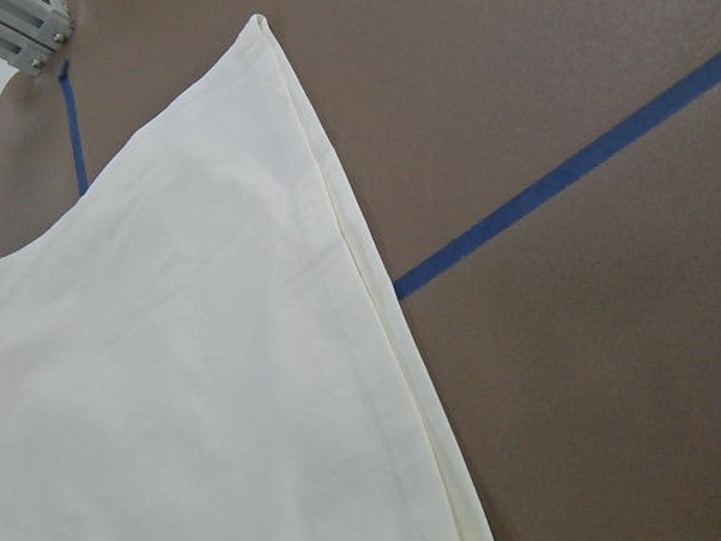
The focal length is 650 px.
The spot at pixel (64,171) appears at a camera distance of 0.51m.
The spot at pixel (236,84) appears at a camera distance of 0.41m.
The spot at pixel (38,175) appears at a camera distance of 0.53m.
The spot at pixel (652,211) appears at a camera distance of 0.24m.
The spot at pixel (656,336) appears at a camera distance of 0.23m.
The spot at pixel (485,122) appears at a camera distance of 0.29m.
